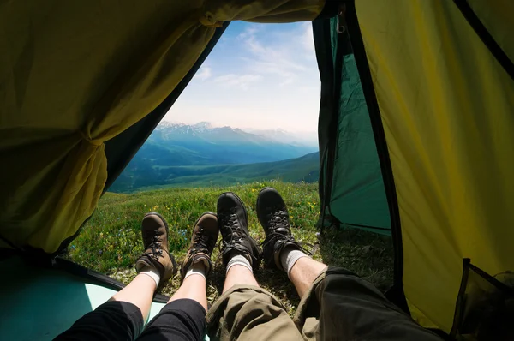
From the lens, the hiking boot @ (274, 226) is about 119 centimeters away.
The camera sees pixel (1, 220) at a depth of 88 centimeters.
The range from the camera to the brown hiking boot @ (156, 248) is 110 centimeters.
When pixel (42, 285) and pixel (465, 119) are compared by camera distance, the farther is pixel (42, 285).
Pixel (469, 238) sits 65 centimeters from the camera.
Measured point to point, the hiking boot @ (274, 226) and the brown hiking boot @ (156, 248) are 40 centimeters apart.
